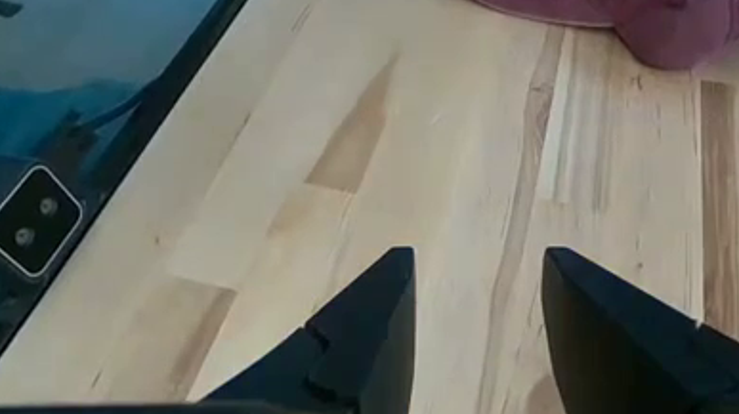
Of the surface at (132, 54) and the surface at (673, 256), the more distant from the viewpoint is the surface at (132, 54).
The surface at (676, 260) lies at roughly 29.5 centimetres from the camera.
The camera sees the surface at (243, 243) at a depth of 33.1 centimetres.
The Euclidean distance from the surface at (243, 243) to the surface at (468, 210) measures 11.9 centimetres.
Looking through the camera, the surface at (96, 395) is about 29.4 centimetres away.
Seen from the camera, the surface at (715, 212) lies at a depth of 30.7 centimetres.
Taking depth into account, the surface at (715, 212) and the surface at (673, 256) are 3.8 centimetres apart.
